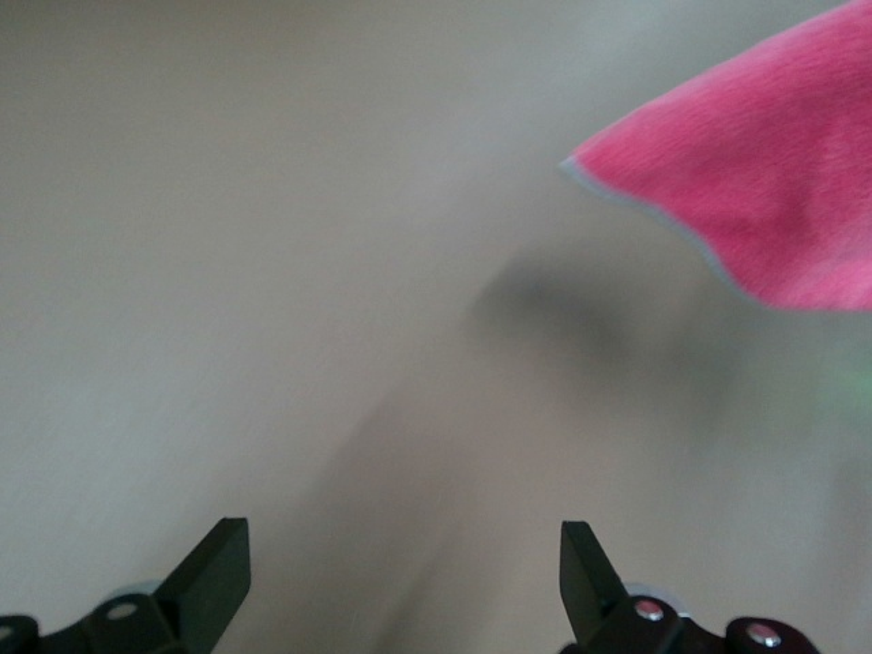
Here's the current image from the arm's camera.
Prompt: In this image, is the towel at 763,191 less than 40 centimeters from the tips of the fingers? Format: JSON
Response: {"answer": true}

